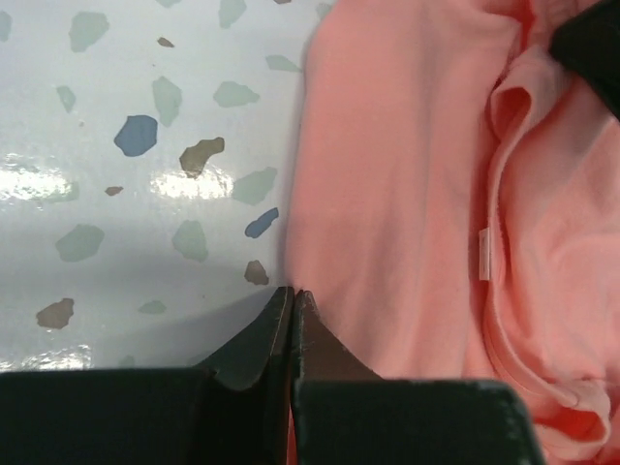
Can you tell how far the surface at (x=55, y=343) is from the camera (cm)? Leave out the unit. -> 11.8
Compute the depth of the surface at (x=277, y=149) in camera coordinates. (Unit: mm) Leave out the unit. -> 151
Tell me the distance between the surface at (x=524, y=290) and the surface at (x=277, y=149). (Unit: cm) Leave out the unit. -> 13.5
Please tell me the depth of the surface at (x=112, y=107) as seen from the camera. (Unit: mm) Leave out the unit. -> 125
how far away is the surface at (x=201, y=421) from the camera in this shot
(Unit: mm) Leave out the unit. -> 37
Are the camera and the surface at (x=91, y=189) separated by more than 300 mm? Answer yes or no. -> No.
